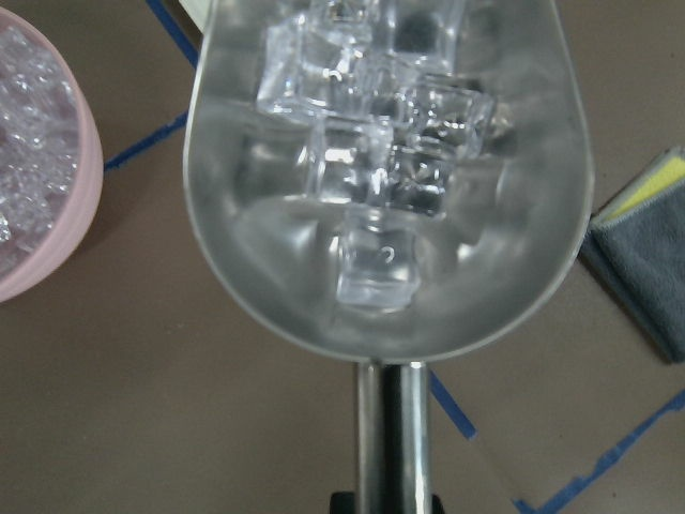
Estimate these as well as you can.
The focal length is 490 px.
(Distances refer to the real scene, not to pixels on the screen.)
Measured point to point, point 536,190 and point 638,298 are 29.3 centimeters apart.
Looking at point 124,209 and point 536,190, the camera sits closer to point 536,190.
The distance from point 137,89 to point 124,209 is 9.6 centimeters.
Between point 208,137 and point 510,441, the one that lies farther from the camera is point 510,441.
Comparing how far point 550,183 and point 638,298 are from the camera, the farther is point 638,298.
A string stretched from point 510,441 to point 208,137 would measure 32.0 centimeters.
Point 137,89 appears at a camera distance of 38.6 centimeters.
